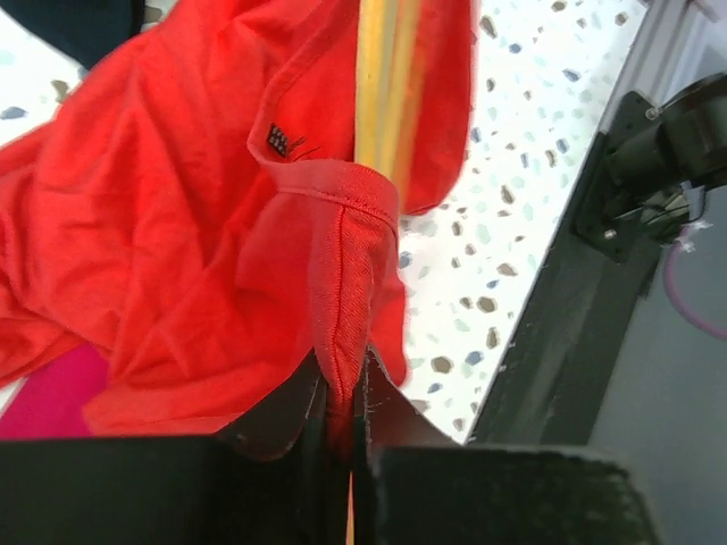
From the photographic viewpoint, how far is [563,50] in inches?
19.19

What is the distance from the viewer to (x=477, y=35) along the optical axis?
0.45m

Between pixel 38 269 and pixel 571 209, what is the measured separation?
1.482 ft

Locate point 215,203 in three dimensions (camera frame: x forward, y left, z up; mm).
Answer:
(317, 112, 52)

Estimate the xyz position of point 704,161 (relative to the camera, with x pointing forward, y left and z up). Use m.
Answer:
(0.361, -0.275, 0.094)

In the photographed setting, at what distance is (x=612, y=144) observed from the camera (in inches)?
18.76

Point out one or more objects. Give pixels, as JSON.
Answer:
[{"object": "hanger bar", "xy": [379, 85]}]

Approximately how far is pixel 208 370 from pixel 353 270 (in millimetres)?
210

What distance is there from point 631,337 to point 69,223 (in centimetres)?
48.8

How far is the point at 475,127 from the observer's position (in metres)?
0.43

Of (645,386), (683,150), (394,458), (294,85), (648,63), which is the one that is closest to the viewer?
(394,458)

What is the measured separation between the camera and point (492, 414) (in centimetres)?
38.5

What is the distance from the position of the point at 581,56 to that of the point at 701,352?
0.35 metres

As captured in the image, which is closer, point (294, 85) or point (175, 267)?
point (294, 85)

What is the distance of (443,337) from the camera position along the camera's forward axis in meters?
0.39

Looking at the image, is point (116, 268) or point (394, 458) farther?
point (116, 268)

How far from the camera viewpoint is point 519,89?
1.502 ft

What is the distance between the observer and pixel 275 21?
1.095ft
